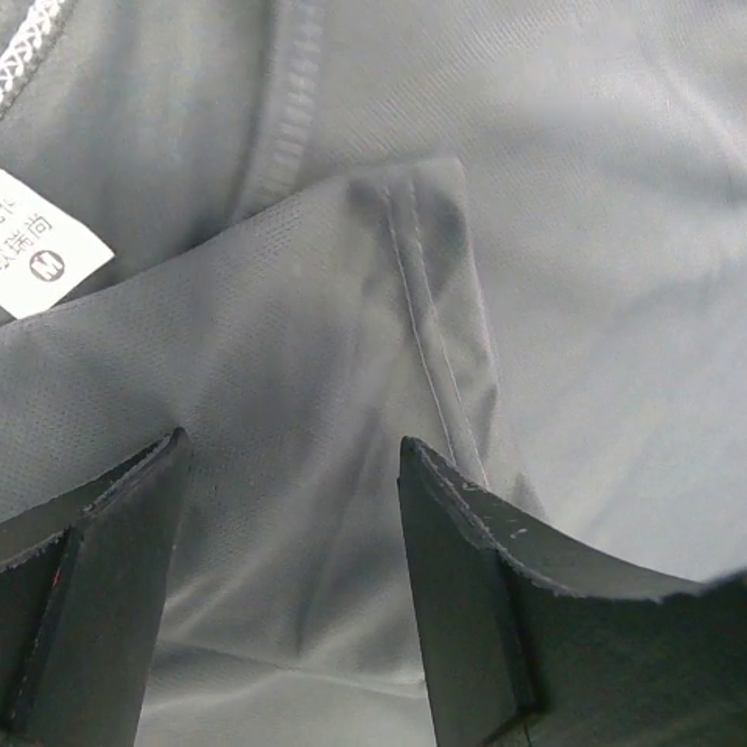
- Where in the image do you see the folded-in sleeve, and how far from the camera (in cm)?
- (332, 312), 15.3 centimetres
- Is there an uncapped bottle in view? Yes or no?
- no
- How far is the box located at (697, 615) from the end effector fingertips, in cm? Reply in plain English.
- I can't spot any box.
